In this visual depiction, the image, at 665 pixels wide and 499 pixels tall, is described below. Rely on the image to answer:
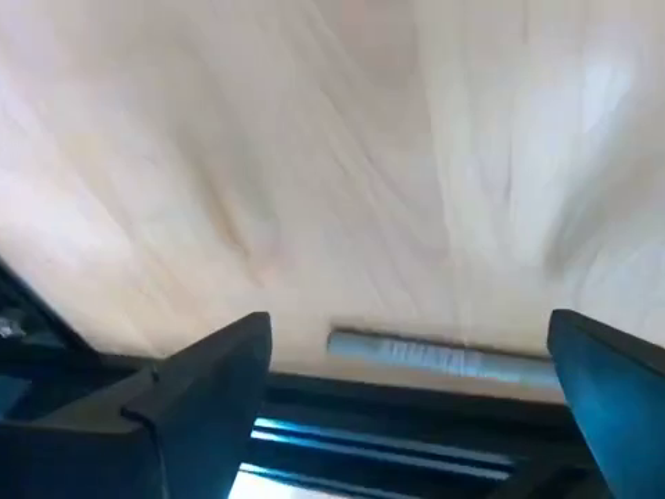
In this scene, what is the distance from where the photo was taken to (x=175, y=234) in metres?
0.150

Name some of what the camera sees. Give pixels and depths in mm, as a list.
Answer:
- grey stick (441, 359): 154 mm

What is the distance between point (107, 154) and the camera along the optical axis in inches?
5.25

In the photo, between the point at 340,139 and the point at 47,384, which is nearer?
the point at 340,139

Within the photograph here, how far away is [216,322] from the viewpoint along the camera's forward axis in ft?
0.601

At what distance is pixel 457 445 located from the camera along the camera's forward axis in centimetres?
15.9

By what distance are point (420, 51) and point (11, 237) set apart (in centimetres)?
17.4

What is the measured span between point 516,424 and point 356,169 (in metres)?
0.113

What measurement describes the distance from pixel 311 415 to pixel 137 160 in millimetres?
117

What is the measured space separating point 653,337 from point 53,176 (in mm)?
187

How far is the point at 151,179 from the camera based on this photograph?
0.135 metres

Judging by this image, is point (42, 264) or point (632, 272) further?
point (42, 264)

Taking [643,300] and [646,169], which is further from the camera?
[643,300]

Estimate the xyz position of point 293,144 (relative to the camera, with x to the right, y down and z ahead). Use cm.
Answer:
(-0.9, -2.6, 11.1)

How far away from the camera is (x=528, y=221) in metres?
0.105

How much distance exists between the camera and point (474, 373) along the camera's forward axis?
154 mm

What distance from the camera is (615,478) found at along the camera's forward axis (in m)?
0.079

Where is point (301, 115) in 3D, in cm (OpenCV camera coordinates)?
(-0.7, -3.1, 10.5)
